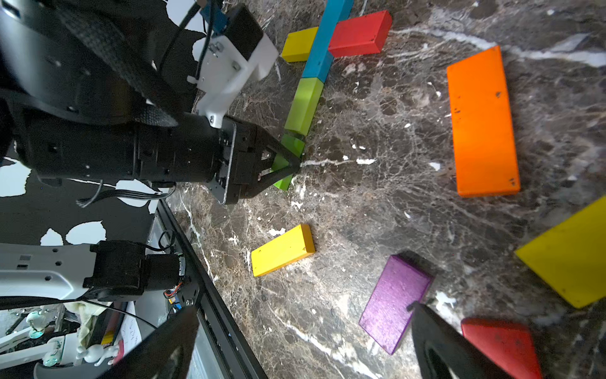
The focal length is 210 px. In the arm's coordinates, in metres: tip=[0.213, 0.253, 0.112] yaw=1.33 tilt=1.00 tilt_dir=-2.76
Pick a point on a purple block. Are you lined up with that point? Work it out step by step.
Purple block: at (402, 285)
Going straight down, the gripper lands at: (380, 295)
Offset right in the picture ≈ 0.017 m
Offset up in the picture ≈ 0.008 m
Picture right, in the arm's axes = (cos(yaw), sin(yaw)) = (cos(1.33), sin(1.33)) = (0.238, 0.971)
Picture up, in the arm's axes = (-sin(yaw), cos(yaw)) = (-0.971, 0.238)
Move = offset right * picture right + offset up * picture up = 0.017 * (0.238, 0.971) + 0.008 * (-0.971, 0.238) = (-0.004, 0.018) m
Target = tip + move = (0.213, 0.253) + (-0.004, 0.018) = (0.209, 0.271) m
Length of the move = sqrt((-0.004)^2 + 0.018^2) = 0.018 m
Lined up (within 0.02 m)? 0.018 < 0.02, so yes
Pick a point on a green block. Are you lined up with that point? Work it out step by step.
Green block: at (310, 87)
Going straight down, the gripper lands at: (380, 295)
Offset right in the picture ≈ -0.060 m
Offset up in the picture ≈ 0.205 m
Picture right, in the arm's axes = (cos(yaw), sin(yaw)) = (cos(1.33), sin(1.33)) = (0.238, 0.971)
Picture up, in the arm's axes = (-sin(yaw), cos(yaw)) = (-0.971, 0.238)
Move = offset right * picture right + offset up * picture up = -0.060 * (0.238, 0.971) + 0.205 * (-0.971, 0.238) = (-0.213, -0.009) m
Target = tip + move = (0.213, 0.253) + (-0.213, -0.009) = (0.000, 0.244) m
Length of the move = sqrt((-0.213)^2 + (-0.009)^2) = 0.213 m
Lined up (within 0.02 m)? 0.213 >= 0.02, so no
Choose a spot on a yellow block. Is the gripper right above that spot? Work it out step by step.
Yellow block: at (287, 249)
Going straight down, the gripper lands at: (380, 295)
Offset right in the picture ≈ -0.099 m
Offset up in the picture ≈ 0.034 m
Picture right, in the arm's axes = (cos(yaw), sin(yaw)) = (cos(1.33), sin(1.33)) = (0.238, 0.971)
Picture up, in the arm's axes = (-sin(yaw), cos(yaw)) = (-0.971, 0.238)
Move = offset right * picture right + offset up * picture up = -0.099 * (0.238, 0.971) + 0.034 * (-0.971, 0.238) = (-0.057, -0.088) m
Target = tip + move = (0.213, 0.253) + (-0.057, -0.088) = (0.156, 0.165) m
Length of the move = sqrt((-0.057)^2 + (-0.088)^2) = 0.105 m
Lined up (within 0.02 m)? 0.105 >= 0.02, so no
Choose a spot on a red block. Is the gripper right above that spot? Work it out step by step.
Red block: at (360, 33)
Going straight down, the gripper lands at: (380, 295)
Offset right in the picture ≈ 0.007 m (measured parallel to the ground, though from here the point appears left of the landing spot)
Offset up in the picture ≈ 0.225 m
Picture right, in the arm's axes = (cos(yaw), sin(yaw)) = (cos(1.33), sin(1.33)) = (0.238, 0.971)
Picture up, in the arm's axes = (-sin(yaw), cos(yaw)) = (-0.971, 0.238)
Move = offset right * picture right + offset up * picture up = 0.007 * (0.238, 0.971) + 0.225 * (-0.971, 0.238) = (-0.217, 0.060) m
Target = tip + move = (0.213, 0.253) + (-0.217, 0.060) = (-0.004, 0.313) m
Length of the move = sqrt((-0.217)^2 + 0.060^2) = 0.225 m
Lined up (within 0.02 m)? 0.225 >= 0.02, so no
